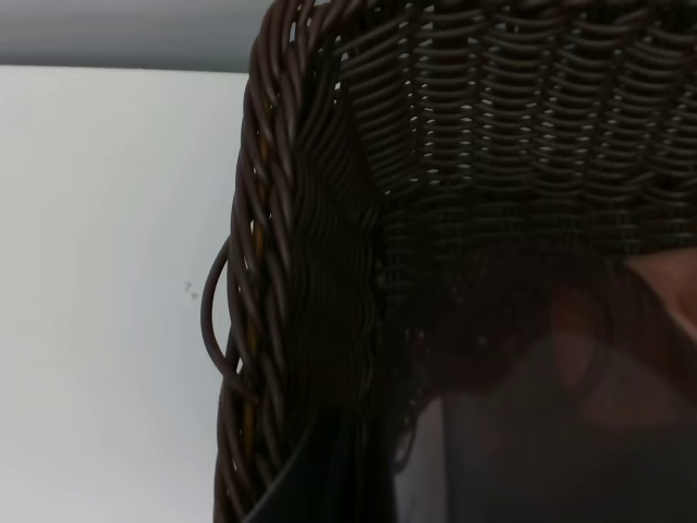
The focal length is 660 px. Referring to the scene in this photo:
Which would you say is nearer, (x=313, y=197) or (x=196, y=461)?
(x=313, y=197)

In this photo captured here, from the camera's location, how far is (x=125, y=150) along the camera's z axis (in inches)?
9.99

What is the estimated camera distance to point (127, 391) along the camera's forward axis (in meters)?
0.238

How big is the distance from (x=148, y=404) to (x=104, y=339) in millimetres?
29

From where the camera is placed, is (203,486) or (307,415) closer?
(307,415)

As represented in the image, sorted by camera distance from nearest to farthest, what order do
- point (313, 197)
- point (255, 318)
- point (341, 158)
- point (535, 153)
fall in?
point (255, 318) → point (313, 197) → point (341, 158) → point (535, 153)

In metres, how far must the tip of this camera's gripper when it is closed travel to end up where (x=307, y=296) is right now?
0.051

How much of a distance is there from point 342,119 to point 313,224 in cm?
3.7

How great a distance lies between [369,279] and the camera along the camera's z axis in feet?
0.771

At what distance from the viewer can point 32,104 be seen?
0.843ft

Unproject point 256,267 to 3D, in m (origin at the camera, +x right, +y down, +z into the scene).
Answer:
(-0.023, 0.000, 0.152)

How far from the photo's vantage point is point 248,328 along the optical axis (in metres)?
0.151

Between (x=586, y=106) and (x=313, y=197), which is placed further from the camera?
(x=586, y=106)

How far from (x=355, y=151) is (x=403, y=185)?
4.1 cm

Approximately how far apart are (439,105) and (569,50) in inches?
1.63

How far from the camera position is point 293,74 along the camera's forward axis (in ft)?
0.544

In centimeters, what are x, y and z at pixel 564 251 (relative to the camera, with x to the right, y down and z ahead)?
(7.6, -0.5, 24.0)

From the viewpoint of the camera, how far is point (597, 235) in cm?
24.2

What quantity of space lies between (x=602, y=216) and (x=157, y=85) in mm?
176

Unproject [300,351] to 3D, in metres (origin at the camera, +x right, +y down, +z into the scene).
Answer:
(-0.013, 0.021, 0.163)

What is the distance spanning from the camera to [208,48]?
10.80 inches

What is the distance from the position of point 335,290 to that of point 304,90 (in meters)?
0.058

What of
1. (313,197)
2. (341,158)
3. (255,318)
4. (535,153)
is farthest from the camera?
(535,153)

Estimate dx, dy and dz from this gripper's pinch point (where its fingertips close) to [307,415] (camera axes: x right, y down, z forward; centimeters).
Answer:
(-1.5, 0.7, 3.8)

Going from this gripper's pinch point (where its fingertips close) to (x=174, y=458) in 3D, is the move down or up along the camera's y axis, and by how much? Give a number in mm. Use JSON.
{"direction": "down", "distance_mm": 37}

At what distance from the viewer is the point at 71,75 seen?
0.851ft

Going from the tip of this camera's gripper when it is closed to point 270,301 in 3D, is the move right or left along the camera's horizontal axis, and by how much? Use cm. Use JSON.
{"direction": "left", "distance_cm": 2.3}
